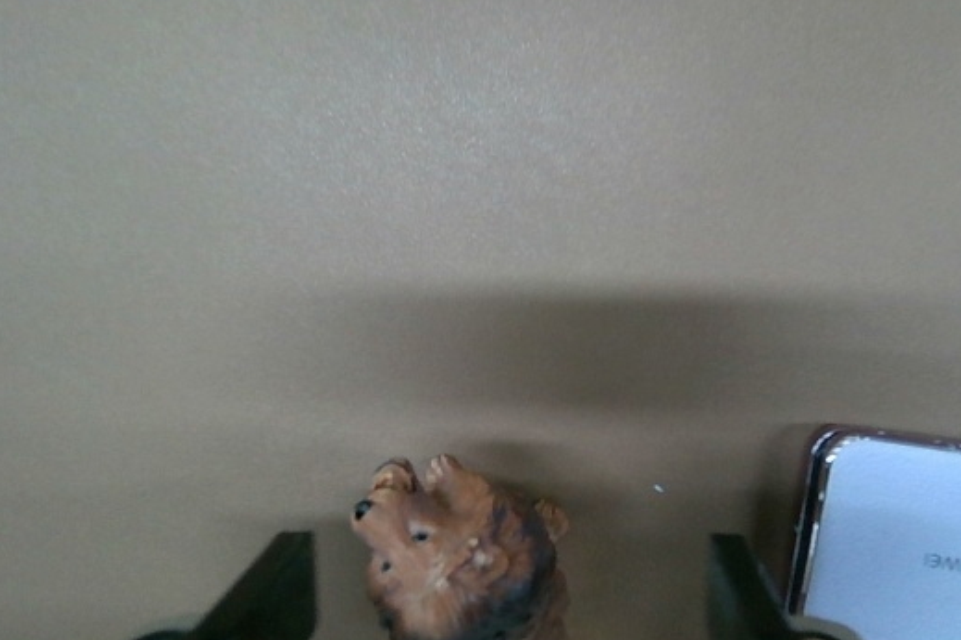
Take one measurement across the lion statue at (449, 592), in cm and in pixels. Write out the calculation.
Real span: about 3.7 cm
Edge pixels: (372, 600), (564, 581)
Span in the image = sqrt((564 - 372)^2 + (600 - 581)^2) = 193 px
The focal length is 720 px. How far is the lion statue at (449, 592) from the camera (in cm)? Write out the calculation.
Distance from the camera = focal length * real span / span in the image = 720 * 3.7 / 193 = 13.8 cm
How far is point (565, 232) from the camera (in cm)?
18.8
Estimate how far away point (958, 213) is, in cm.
19.0
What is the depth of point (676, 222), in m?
0.188
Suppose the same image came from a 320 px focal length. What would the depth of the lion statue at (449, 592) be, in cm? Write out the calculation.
Distance from the camera = focal length * real span / span in the image = 320 * 3.7 / 193 = 6.1 cm
